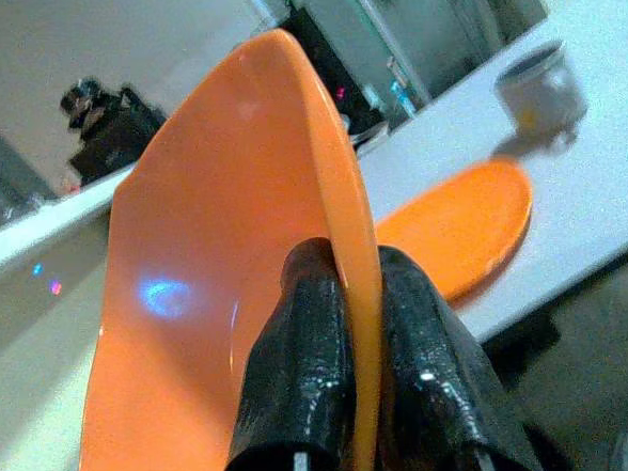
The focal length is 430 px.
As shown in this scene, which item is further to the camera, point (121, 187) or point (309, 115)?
point (121, 187)

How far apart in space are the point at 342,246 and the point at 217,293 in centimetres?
13.2

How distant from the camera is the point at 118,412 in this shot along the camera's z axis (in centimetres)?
18.7

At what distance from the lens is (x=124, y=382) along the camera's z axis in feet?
0.632

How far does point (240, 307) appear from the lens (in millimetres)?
185

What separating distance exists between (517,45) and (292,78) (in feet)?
3.225

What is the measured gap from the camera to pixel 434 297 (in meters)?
0.067

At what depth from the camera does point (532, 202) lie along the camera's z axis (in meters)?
0.396

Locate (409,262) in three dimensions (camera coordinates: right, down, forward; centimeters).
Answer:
(1.6, 0.5, 7.4)

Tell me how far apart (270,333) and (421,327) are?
0.022 metres

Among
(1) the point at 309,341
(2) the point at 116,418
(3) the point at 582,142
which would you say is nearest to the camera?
(1) the point at 309,341

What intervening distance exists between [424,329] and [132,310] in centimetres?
17.5

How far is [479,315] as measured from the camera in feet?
1.044

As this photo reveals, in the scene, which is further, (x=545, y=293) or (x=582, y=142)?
(x=582, y=142)

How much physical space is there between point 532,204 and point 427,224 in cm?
11.2

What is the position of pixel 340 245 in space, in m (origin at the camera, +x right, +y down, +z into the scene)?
(0.004, 0.002, 0.071)

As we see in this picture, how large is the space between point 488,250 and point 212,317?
255 millimetres

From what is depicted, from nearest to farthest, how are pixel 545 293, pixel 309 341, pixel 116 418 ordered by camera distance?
pixel 309 341
pixel 116 418
pixel 545 293

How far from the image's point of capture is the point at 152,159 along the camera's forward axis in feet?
0.589

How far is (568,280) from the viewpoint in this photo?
0.288 meters

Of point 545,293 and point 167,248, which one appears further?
point 545,293

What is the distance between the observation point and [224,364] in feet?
0.607

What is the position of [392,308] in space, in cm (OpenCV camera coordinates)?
(1.2, 1.1, 6.5)
